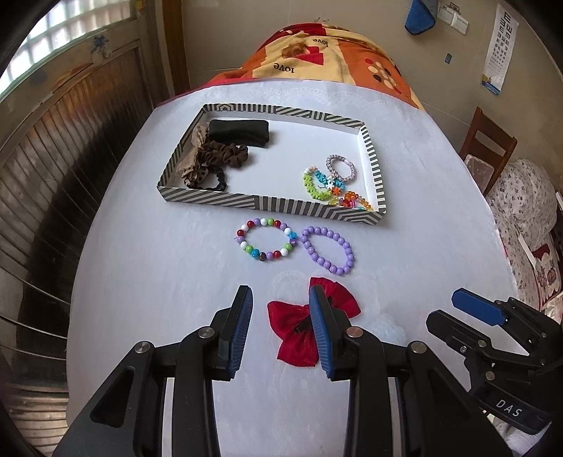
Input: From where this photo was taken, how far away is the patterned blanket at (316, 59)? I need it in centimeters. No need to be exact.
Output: 44 cm
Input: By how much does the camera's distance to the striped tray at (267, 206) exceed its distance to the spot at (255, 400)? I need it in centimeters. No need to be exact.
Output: 11 cm
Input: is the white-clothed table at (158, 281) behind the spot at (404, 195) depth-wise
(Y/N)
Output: N
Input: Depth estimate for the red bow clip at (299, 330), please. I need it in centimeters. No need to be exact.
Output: 21 cm
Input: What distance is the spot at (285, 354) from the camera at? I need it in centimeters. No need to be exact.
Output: 20 cm
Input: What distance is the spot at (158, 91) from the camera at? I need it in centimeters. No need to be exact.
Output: 54 cm
